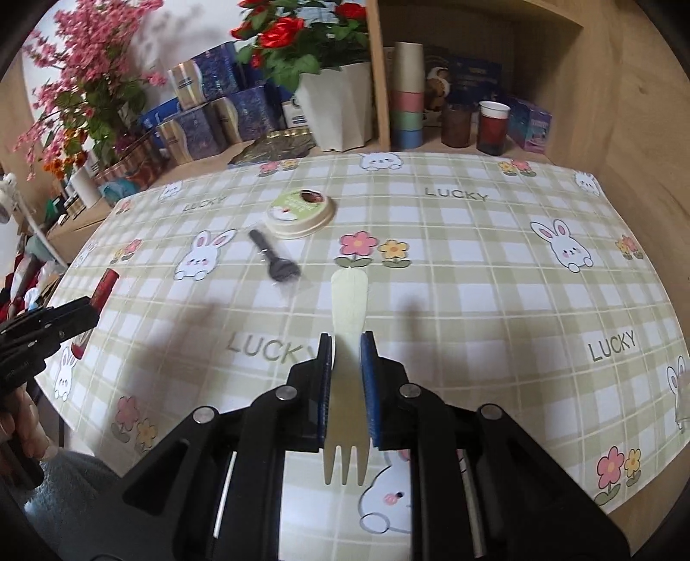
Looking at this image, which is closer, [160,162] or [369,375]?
[369,375]

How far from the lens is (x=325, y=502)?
133mm

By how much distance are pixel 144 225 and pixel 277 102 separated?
50.0 cm

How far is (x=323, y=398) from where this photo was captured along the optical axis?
8.0 centimetres

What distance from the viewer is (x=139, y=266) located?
32.6 cm

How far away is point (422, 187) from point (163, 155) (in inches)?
34.99

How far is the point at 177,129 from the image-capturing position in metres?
0.599

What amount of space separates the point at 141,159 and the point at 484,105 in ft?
3.159

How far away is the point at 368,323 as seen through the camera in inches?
8.86

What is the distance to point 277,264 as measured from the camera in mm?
280

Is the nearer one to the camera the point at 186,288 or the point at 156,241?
the point at 186,288

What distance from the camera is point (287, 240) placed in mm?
309

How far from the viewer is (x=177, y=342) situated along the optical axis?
9.06 inches

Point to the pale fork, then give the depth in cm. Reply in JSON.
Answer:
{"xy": [348, 345], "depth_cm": 13.1}

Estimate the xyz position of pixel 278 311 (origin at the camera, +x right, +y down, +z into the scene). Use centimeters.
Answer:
(-6.3, 3.3, 24.4)

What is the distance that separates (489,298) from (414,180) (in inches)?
8.69

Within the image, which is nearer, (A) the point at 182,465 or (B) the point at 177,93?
(A) the point at 182,465

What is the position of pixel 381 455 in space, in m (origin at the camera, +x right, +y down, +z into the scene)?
(0.024, 0.124, 0.153)
